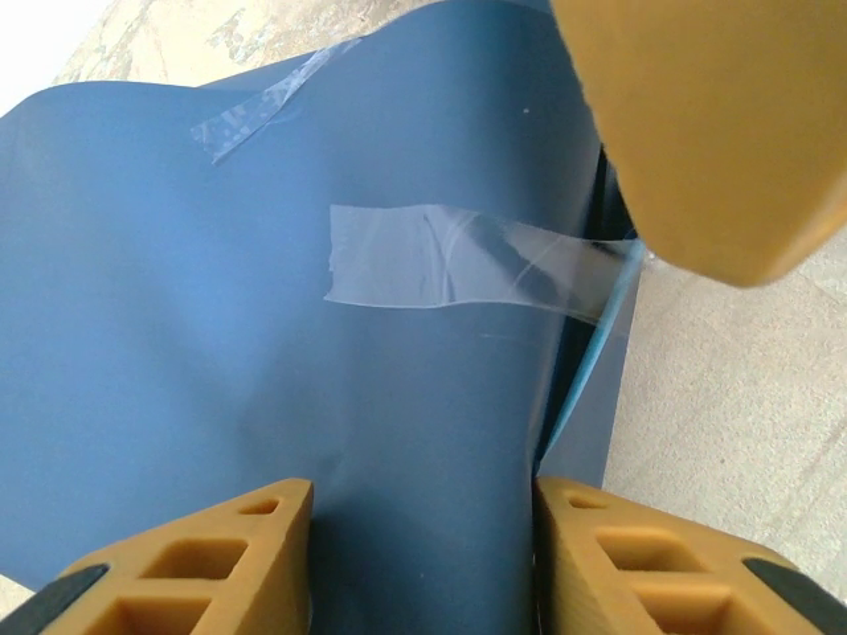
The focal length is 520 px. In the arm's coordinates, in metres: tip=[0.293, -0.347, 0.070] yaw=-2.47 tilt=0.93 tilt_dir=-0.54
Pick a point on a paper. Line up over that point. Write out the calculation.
Paper: pixel (264, 331)
Spot straight below the gripper: (422, 502)
Offset right in the picture ≈ -0.029 m
Offset up in the picture ≈ 0.034 m
Picture right, in the arm's axes = (cos(yaw), sin(yaw)) = (cos(-2.47), sin(-2.47)) = (-0.783, -0.622)
Picture up, in the arm's axes = (-sin(yaw), cos(yaw)) = (0.622, -0.783)
Move = offset right × picture right + offset up × picture up = -0.029 × (-0.783, -0.622) + 0.034 × (0.622, -0.783) = (0.044, -0.009) m
New position = tip + move = (0.293, -0.347) + (0.044, -0.009) = (0.337, -0.356) m
Length of the move = √(0.044² + (-0.009)²) = 0.045 m
Lined up before moving (within 0.02 m)? 0.045 ≥ 0.02, so no
